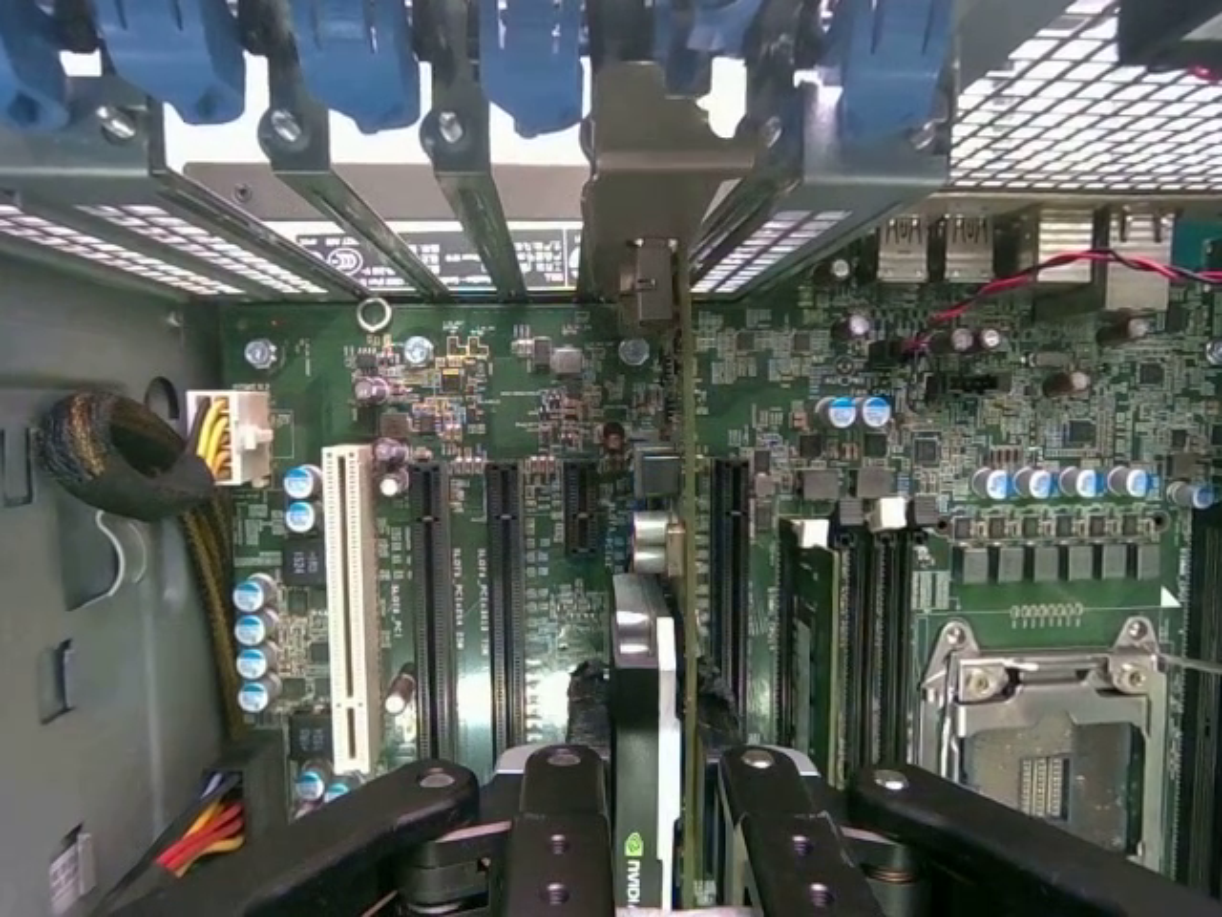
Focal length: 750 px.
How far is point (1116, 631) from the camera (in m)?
0.219
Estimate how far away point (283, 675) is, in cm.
20.4
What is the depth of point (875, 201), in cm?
10.7
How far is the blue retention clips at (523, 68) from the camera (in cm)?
8.3
